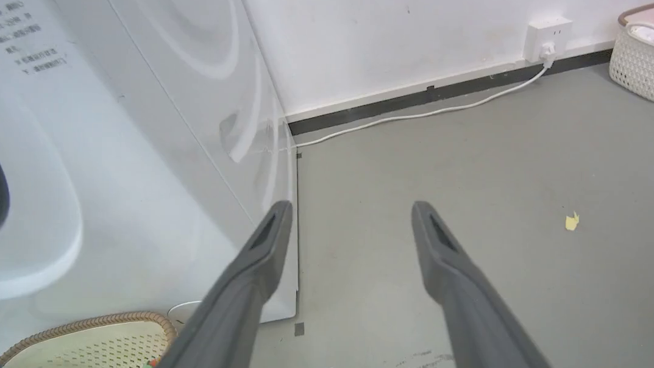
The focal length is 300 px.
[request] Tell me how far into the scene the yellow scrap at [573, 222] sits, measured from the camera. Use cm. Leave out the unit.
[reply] 49.1
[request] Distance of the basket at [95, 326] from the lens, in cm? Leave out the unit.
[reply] 40.8
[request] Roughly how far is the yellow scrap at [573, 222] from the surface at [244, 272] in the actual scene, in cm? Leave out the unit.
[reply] 61.4
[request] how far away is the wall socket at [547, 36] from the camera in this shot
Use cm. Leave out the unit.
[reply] 69.6
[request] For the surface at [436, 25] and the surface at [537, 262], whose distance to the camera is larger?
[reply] surface at [436, 25]
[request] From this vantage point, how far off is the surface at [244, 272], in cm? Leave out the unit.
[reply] 8.0
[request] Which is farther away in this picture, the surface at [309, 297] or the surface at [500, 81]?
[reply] surface at [500, 81]
